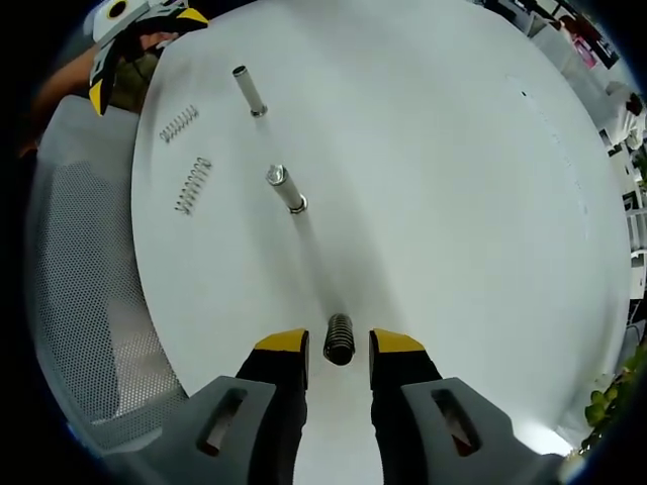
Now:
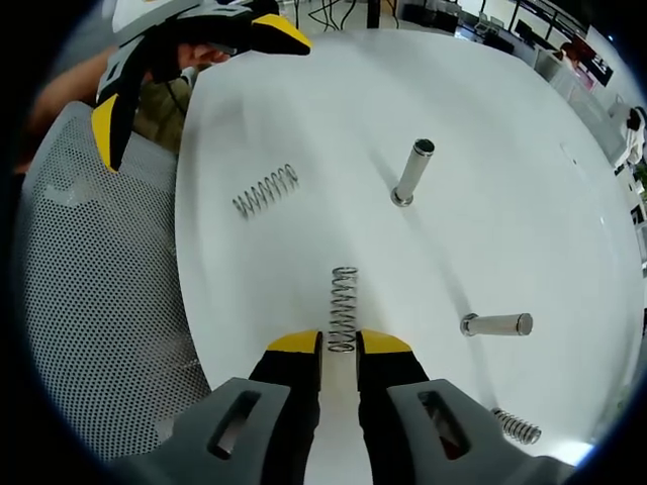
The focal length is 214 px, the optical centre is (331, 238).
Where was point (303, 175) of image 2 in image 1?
[203, 113]
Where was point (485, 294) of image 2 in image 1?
[319, 179]
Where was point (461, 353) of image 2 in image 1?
[287, 229]
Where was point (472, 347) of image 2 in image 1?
[299, 225]
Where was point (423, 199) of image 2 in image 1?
[275, 112]
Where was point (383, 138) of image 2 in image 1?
[263, 77]
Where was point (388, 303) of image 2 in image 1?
[230, 184]
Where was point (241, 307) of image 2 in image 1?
[156, 200]
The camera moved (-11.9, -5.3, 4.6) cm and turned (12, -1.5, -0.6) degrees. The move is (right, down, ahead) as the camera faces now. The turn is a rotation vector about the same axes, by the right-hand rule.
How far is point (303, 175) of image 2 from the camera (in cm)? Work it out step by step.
Same point in image 1: (203, 113)
Lens distortion: too large to triangulate
Depth ≈ 16.5 cm
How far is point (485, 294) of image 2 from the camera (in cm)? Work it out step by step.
Same point in image 1: (319, 179)
Lens distortion: too large to triangulate
Depth ≈ 12.4 cm
